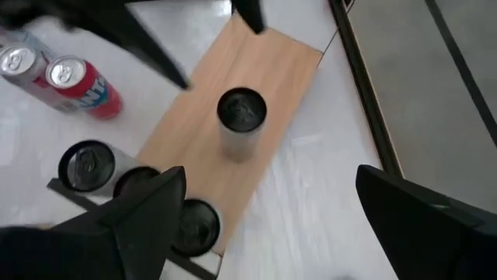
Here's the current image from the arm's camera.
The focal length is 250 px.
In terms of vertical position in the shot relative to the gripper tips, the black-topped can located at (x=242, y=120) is further up.
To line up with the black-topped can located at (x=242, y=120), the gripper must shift left.
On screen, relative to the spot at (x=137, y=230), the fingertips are higher.
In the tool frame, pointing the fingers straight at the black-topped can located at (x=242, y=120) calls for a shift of 1.7 cm left and 2.2 cm down.
